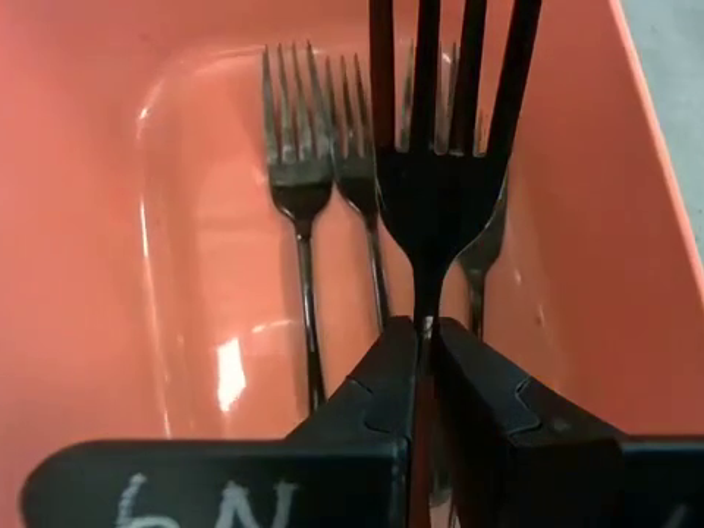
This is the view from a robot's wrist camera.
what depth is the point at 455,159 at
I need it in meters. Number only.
0.094
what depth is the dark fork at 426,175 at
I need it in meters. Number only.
0.095
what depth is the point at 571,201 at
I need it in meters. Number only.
0.152
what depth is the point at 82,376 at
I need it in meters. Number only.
0.150
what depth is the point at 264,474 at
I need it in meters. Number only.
0.034
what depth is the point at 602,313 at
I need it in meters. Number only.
0.144
